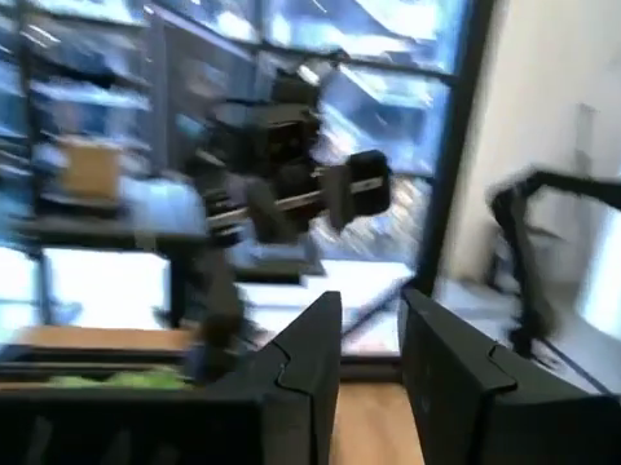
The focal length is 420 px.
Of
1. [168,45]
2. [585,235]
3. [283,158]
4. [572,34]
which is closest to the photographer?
[283,158]

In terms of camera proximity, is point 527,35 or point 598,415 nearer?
point 598,415

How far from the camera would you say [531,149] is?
112.10 inches

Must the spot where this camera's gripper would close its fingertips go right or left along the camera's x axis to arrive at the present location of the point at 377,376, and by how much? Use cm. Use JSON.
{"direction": "right", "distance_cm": 11.2}

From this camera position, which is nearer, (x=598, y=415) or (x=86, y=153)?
(x=598, y=415)

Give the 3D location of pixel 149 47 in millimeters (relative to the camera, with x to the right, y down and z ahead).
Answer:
(-329, -381, 877)

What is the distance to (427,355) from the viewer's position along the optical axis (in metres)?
0.081

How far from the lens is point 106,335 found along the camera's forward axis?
80.9cm

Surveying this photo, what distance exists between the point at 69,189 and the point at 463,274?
2.715m

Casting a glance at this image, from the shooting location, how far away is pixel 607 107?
2.774 m

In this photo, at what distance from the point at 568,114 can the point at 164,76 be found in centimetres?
283.9

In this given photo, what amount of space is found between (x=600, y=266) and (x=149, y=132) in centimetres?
302.0

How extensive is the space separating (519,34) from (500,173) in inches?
35.81

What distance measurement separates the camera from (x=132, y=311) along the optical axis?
1.850 metres

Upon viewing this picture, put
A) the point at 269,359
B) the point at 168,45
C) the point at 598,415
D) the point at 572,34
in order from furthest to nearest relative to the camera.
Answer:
the point at 572,34 > the point at 168,45 > the point at 269,359 > the point at 598,415

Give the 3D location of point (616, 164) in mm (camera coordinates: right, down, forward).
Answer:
(2204, -490, 2875)

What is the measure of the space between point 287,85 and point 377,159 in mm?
129

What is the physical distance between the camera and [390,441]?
0.657 meters

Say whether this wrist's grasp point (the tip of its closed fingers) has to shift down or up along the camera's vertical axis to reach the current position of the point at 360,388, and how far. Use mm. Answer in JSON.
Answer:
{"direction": "down", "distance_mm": 274}

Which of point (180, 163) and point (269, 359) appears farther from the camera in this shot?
point (180, 163)

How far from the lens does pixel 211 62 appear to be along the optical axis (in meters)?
1.159

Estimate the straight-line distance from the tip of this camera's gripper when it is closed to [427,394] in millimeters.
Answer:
31

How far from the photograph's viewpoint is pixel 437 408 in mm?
75

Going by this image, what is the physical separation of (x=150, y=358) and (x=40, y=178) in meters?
0.705

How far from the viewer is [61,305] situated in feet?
6.084

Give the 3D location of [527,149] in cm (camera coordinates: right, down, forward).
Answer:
(152.0, -58.5, 284.7)

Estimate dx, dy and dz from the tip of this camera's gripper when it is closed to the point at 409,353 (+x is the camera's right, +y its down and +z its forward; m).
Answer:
(0.006, 0.007, -0.016)
